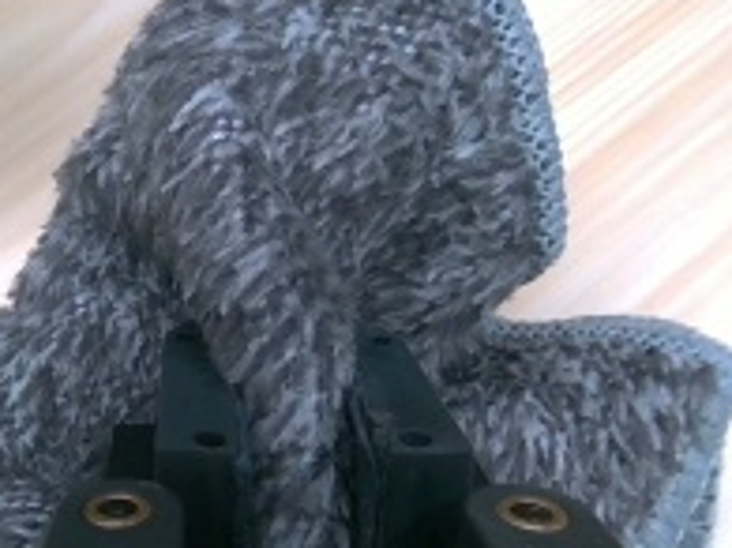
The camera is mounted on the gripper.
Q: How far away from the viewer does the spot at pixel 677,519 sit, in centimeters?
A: roughly 11 cm
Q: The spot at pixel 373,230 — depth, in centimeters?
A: roughly 10 cm
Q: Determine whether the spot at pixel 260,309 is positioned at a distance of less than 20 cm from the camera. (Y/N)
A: Y
